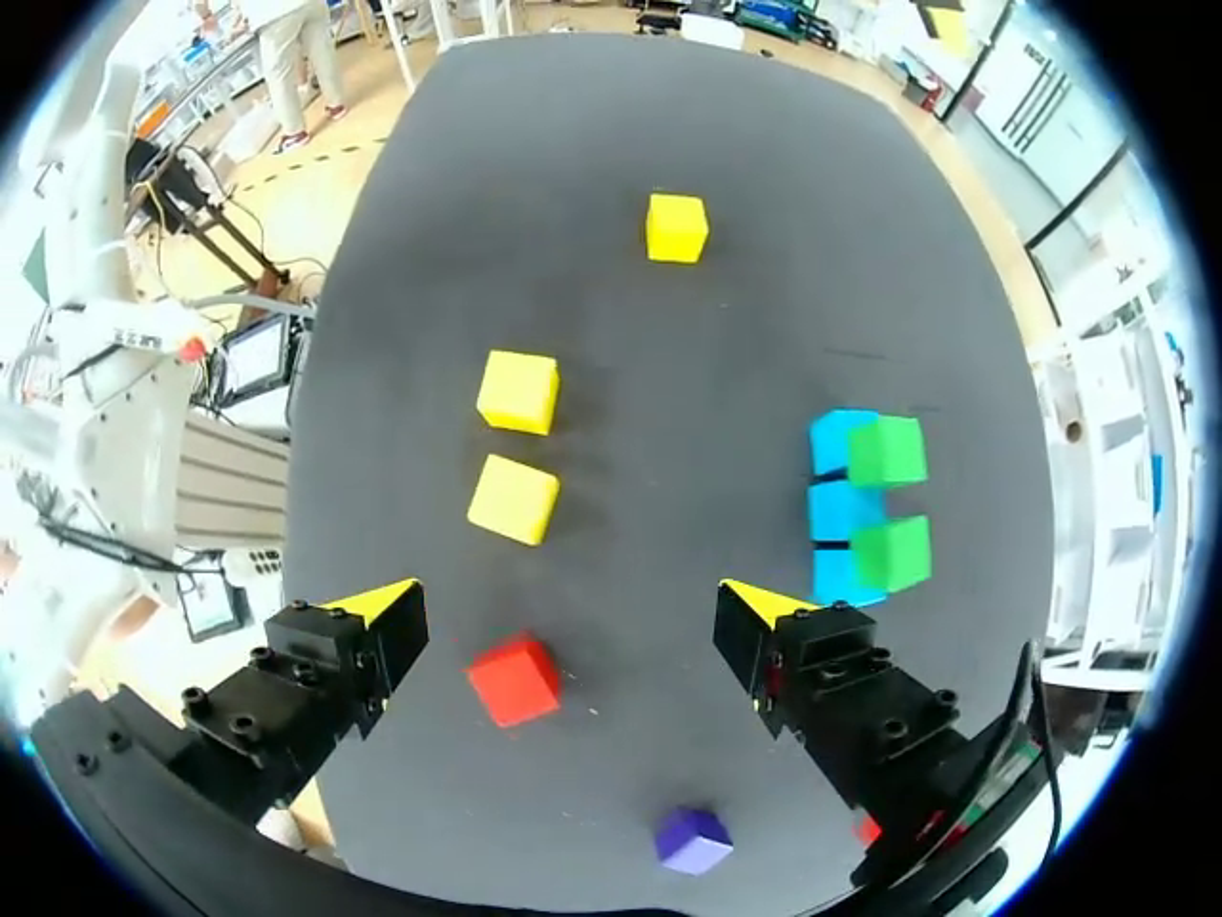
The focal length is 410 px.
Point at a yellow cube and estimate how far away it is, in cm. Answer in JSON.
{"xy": [516, 495], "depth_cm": 16.4}
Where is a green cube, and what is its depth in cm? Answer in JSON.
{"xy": [892, 554], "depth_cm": 13.1}
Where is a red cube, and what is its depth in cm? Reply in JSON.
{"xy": [516, 679], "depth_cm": 14.7}
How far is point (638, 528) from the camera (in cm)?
19.2
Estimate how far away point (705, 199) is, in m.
0.239
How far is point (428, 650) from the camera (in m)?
0.178
